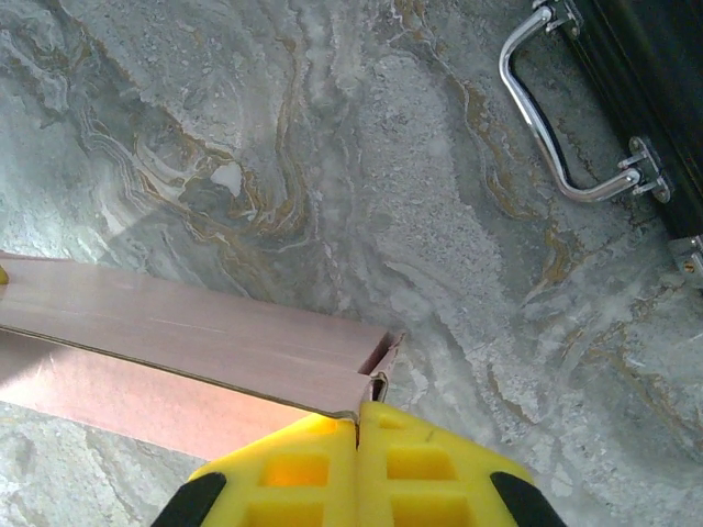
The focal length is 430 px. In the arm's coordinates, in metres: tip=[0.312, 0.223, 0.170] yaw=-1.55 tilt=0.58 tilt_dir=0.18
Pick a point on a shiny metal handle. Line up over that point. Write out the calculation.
Shiny metal handle: pixel (628, 178)
Going straight down, the gripper lands at: (385, 361)
Offset right in the picture: about 0.124 m
Offset up in the picture: about 0.089 m
Picture right, in the arm's axes = (cos(yaw), sin(yaw)) = (cos(-1.55), sin(-1.55)) = (0.021, -1.000)
Picture up, in the arm's axes = (-sin(yaw), cos(yaw)) = (1.000, 0.021)
Move = offset right * picture right + offset up * picture up = 0.124 * (0.021, -1.000) + 0.089 * (1.000, 0.021) = (0.092, -0.122) m
Goal = tip + move = (0.312, 0.223) + (0.092, -0.122) = (0.404, 0.101) m
Length of the move = sqrt(0.092^2 + (-0.122)^2) = 0.153 m
Lined up before moving (within 0.02 m)? 0.153 >= 0.02, so no
